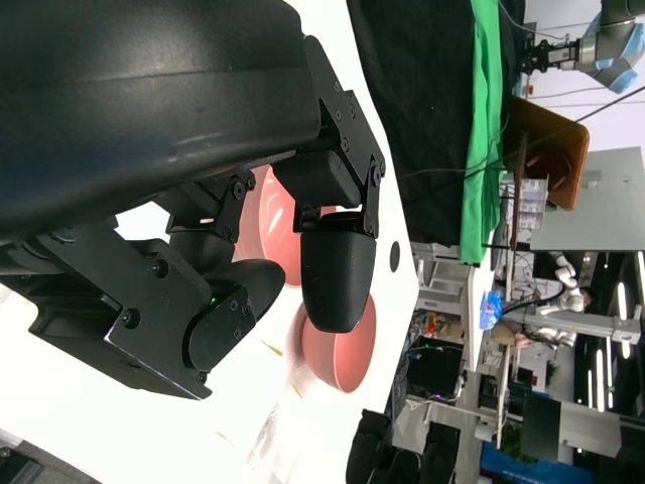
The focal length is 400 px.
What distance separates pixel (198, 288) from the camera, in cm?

9.6cm

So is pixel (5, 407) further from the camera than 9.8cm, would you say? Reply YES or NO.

YES

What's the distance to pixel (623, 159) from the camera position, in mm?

1437mm

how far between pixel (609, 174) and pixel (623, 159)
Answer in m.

0.095m

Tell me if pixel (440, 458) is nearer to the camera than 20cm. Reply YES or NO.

NO

